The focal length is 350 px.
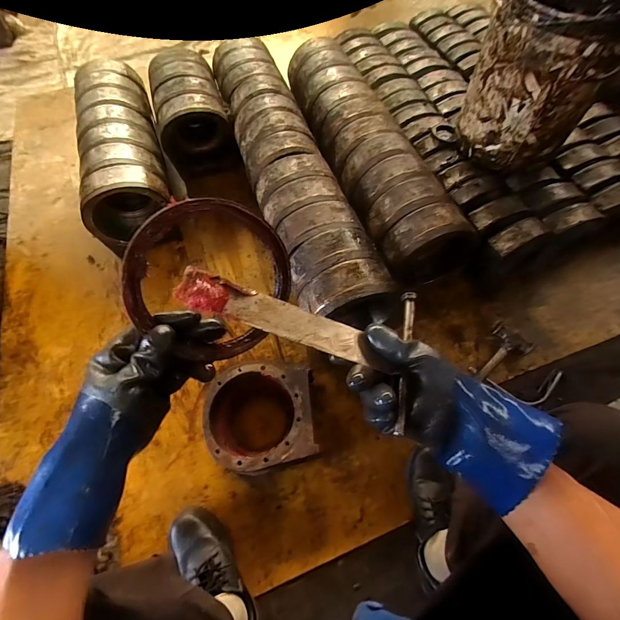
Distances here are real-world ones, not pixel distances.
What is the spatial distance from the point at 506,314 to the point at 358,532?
66.2cm

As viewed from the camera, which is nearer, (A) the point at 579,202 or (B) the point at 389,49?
(A) the point at 579,202

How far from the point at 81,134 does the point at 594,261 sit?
145.1cm

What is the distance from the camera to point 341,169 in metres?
0.973

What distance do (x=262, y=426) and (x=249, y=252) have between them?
50.0cm

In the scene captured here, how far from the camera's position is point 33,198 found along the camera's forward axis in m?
1.137

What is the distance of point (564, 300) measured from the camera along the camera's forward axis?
91.7cm

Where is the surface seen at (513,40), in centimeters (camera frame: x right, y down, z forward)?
(39.9, -52.7, 66.7)

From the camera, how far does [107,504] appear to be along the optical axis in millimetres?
290

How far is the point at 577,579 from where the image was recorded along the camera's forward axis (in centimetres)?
26.8

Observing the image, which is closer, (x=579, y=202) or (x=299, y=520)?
(x=299, y=520)

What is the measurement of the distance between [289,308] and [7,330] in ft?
3.241

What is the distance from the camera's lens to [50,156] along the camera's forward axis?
1.226 metres

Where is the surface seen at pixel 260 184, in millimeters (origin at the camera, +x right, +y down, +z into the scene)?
(-127, -326, 901)

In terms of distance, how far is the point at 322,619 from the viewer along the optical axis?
61.8cm

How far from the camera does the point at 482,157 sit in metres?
0.866

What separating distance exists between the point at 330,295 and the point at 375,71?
87.8 cm

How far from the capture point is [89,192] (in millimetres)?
857

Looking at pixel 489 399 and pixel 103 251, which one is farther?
pixel 103 251

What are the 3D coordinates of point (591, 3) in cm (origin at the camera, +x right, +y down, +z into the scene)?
(59.7, -64.9, 71.7)

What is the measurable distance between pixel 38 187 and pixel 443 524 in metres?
1.493

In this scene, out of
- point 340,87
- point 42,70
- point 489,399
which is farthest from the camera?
point 42,70

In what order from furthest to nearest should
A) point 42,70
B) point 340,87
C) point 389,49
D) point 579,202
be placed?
point 42,70 > point 389,49 > point 340,87 > point 579,202
